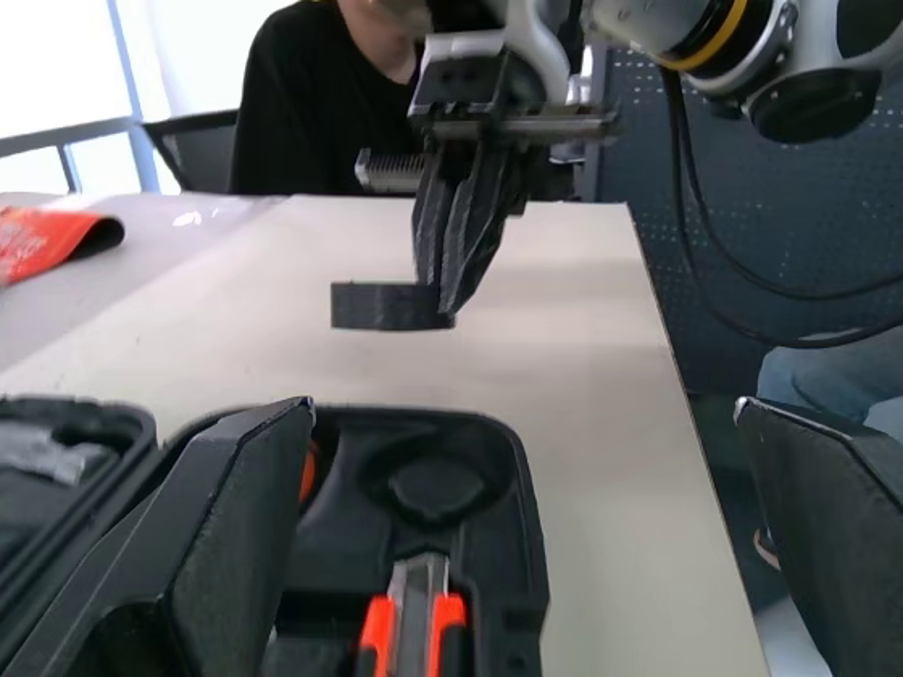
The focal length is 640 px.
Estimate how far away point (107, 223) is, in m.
0.590
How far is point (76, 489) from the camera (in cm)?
22.8
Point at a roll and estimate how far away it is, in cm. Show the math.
Pixel: (389, 303)
Edge pixels: (331, 307), (437, 307)
Apparent size = 437 - 331 = 106 px
Physical size ~ 4.5 cm
Depth = focal length * physical size / apparent size = 640 * 4.5 / 106 = 27.2 cm
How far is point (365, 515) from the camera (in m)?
0.219
